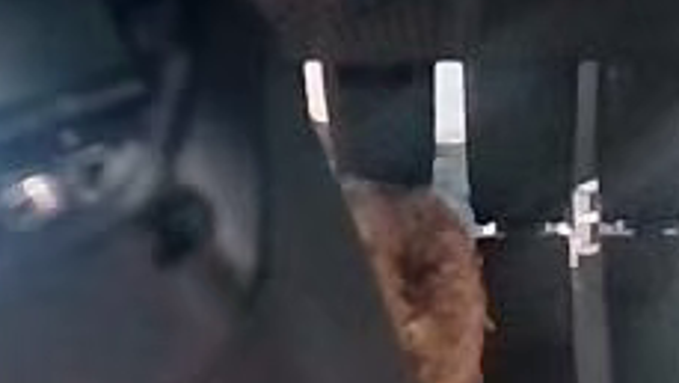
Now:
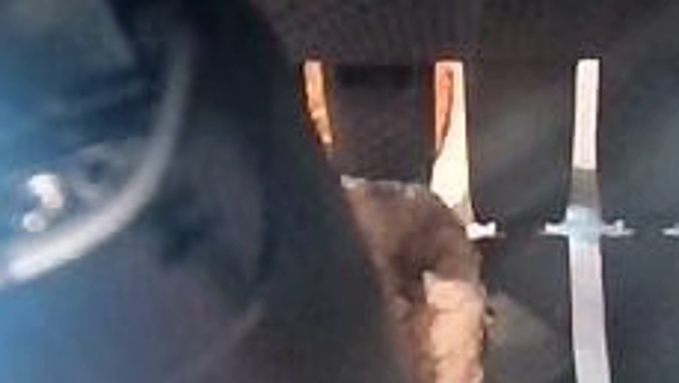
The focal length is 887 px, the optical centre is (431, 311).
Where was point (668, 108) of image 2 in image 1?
on the gripper
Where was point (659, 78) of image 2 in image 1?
on the gripper
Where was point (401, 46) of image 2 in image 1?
on the gripper
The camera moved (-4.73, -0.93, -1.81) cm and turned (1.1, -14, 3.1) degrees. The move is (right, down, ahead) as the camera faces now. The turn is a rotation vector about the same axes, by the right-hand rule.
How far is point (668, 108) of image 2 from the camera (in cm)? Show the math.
Match in image 1: it moves with the camera, so can't triangulate
Depth ≈ 10.6 cm
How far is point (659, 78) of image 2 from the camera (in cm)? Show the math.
Match in image 1: it moves with the camera, so can't triangulate
Depth ≈ 10.2 cm
